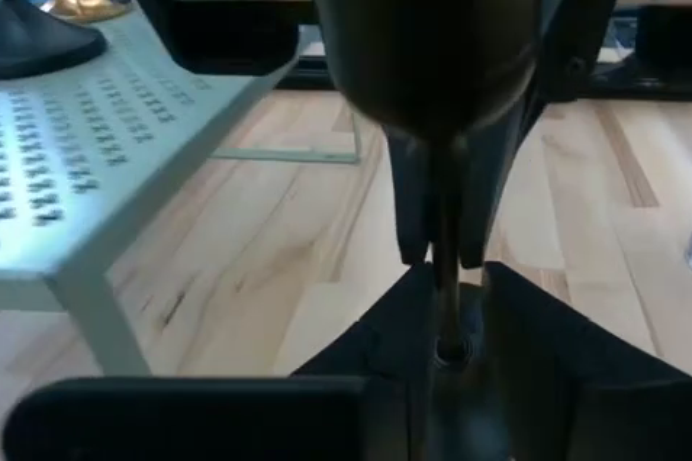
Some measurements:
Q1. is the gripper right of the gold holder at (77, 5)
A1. Yes

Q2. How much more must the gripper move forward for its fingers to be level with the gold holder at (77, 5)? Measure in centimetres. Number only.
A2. 23.4

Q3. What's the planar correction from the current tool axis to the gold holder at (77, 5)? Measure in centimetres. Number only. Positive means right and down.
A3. [-23.4, -7.5]

